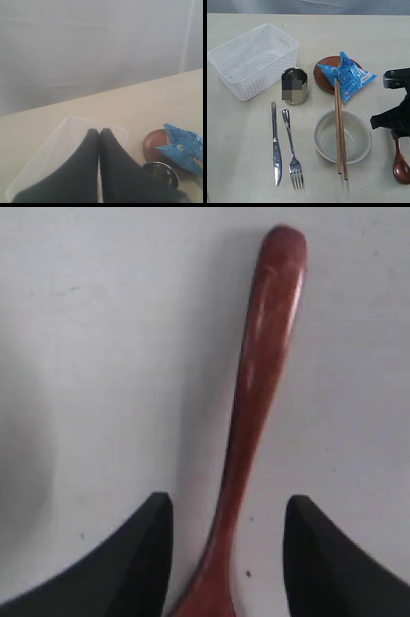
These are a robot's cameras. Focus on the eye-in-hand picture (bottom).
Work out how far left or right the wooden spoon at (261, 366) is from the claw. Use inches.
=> Right 0.5 in
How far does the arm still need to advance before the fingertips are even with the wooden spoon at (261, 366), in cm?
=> 3.8 cm
